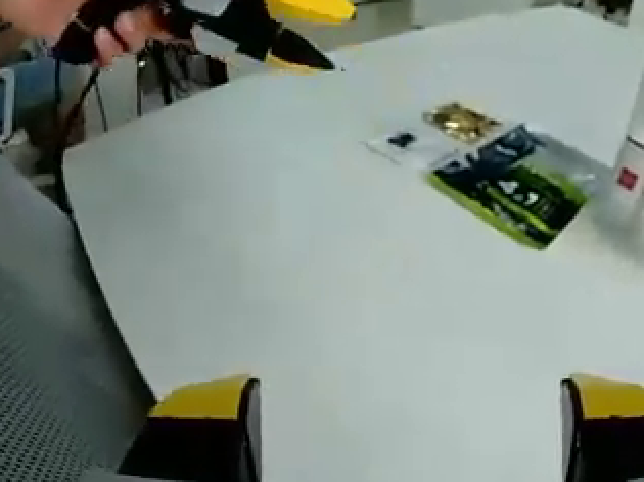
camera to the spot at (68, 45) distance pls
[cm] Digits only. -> 22.2
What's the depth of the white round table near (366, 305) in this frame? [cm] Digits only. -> 26.3
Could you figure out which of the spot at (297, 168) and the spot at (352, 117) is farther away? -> spot at (352, 117)
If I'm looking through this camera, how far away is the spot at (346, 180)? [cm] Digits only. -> 35.4
